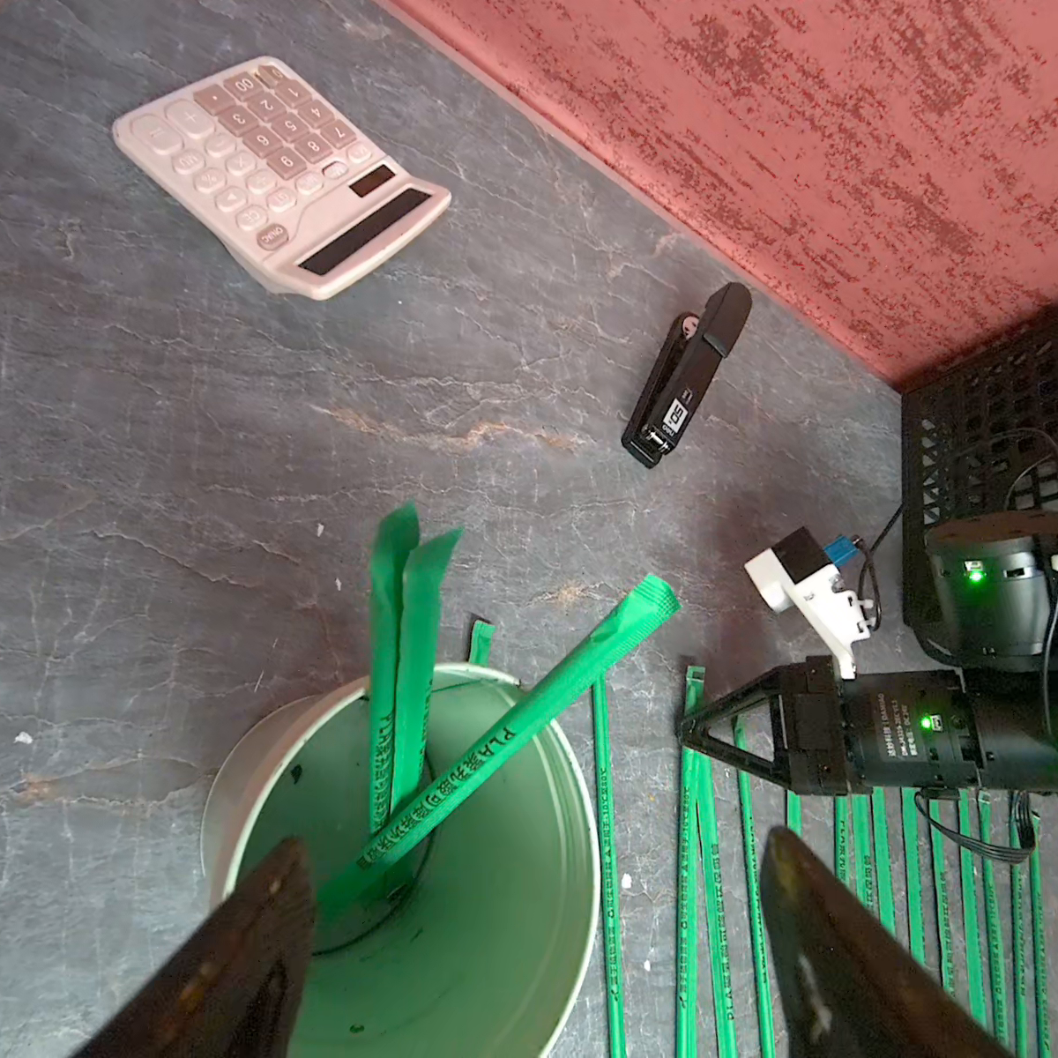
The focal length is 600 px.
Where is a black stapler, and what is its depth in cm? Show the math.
Location: (692, 370)
Endpoints: (633, 456), (733, 282)
Apparent span = √((733 − 633)² + (456 − 282)²) = 201 px
Physical span ≈ 15.1 cm
Depth = focal length × physical span ÷ apparent span = 600 × 15.1 ÷ 201 = 45.1 cm
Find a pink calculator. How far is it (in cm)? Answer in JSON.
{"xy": [280, 173], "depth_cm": 33.4}
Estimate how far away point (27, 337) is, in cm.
27.5
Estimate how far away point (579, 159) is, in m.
0.499
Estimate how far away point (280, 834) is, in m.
0.273
